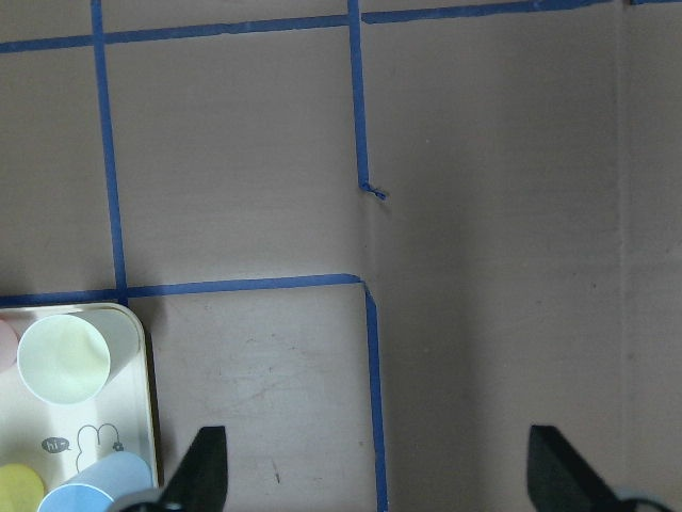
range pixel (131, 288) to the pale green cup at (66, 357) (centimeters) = 9.0
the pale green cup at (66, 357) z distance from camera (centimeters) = 47.2
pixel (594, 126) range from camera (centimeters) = 45.7
